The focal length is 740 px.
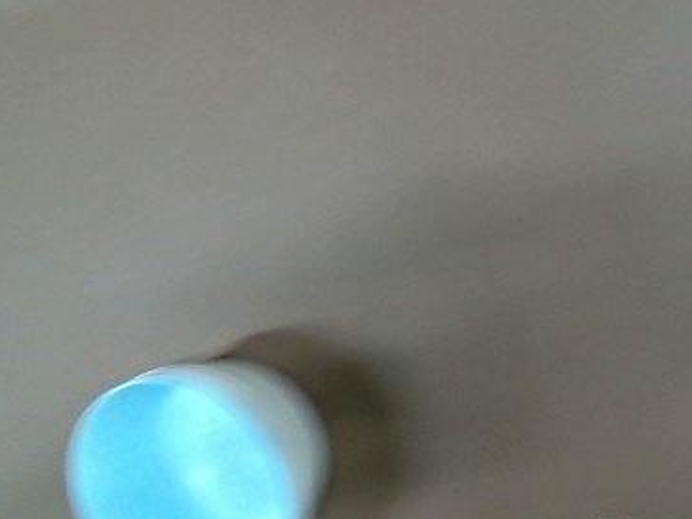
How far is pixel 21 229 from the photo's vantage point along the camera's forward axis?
437 millimetres

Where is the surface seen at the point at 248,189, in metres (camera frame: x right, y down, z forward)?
(-0.049, -0.036, 0.384)

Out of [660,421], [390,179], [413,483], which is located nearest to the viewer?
[660,421]

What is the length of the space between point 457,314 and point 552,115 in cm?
10.3

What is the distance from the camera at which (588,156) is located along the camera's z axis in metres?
0.312

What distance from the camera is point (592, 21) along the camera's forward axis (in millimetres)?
302

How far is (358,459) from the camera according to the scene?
388 mm

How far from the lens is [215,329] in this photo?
1.325ft

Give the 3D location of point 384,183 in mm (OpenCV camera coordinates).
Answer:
(19, -37, 356)

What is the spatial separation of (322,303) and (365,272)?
0.097 feet

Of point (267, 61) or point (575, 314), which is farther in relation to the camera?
point (267, 61)

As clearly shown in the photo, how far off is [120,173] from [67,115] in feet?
0.151

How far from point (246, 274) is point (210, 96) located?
0.305 ft

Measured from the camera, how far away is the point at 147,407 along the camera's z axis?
1.221 ft

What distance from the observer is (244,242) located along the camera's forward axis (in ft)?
1.276

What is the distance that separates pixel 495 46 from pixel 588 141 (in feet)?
0.193

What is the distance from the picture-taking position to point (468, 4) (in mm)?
323

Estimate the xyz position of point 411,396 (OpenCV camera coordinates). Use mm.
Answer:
(33, 69, 368)

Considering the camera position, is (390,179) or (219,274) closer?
(390,179)

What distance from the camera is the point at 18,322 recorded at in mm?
449

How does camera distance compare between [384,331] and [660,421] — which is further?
[384,331]

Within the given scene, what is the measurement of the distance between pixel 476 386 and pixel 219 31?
8.57 inches

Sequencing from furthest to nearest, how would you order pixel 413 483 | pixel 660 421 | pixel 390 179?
1. pixel 413 483
2. pixel 390 179
3. pixel 660 421
